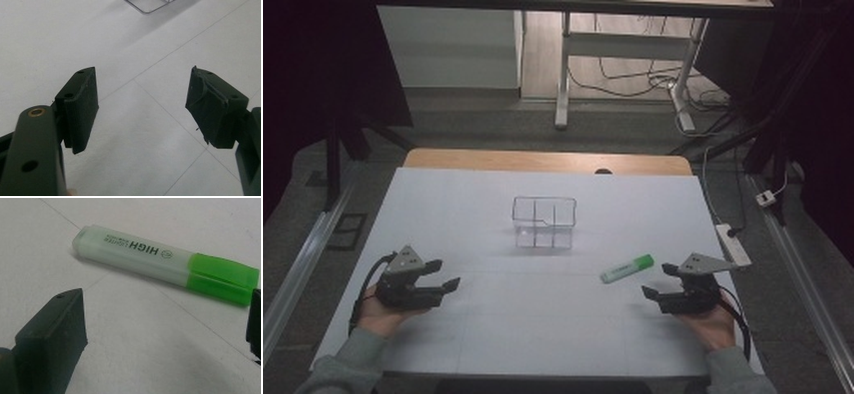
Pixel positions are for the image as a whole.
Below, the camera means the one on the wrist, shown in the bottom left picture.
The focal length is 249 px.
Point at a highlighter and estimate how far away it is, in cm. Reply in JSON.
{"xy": [162, 263], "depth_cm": 15.2}
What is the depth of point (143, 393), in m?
0.120
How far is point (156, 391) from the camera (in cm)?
12.0
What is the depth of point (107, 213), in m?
0.202
